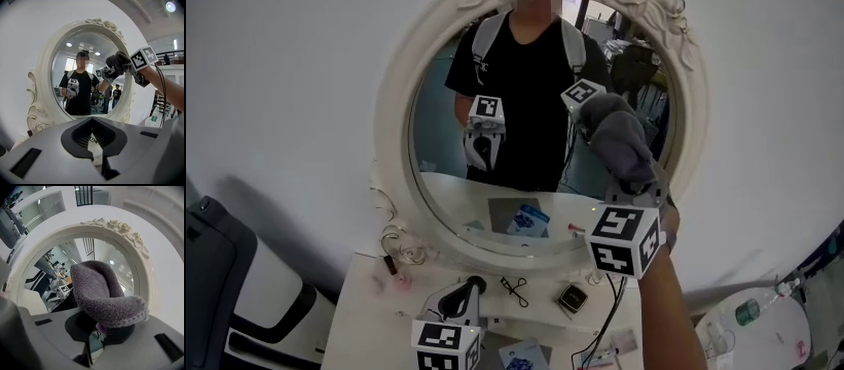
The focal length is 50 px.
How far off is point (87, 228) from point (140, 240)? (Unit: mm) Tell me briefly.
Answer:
Roughly 215 mm in a straight line.
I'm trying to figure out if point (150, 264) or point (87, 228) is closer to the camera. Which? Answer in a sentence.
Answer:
Point (150, 264) is closer to the camera.
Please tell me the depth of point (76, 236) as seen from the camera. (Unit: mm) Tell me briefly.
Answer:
Approximately 228 mm.
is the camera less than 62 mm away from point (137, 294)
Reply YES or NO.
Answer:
NO.
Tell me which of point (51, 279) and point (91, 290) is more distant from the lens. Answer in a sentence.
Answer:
Point (51, 279) sits farther back.
